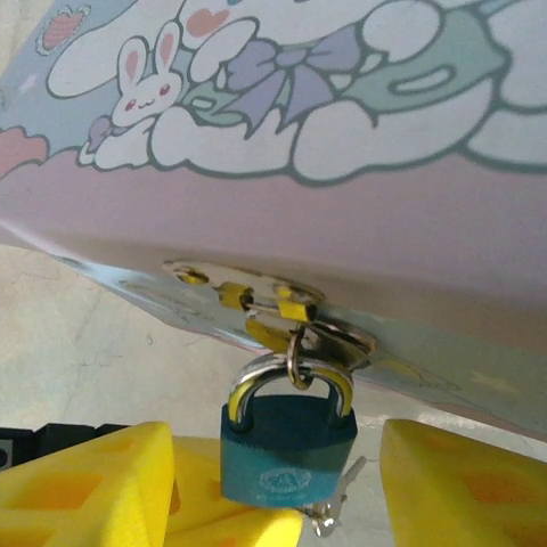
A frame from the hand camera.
Relative to the gripper, how far over to the left or right is the padlock at pixel <286, 447>?
Answer: right by 0.2 centimeters
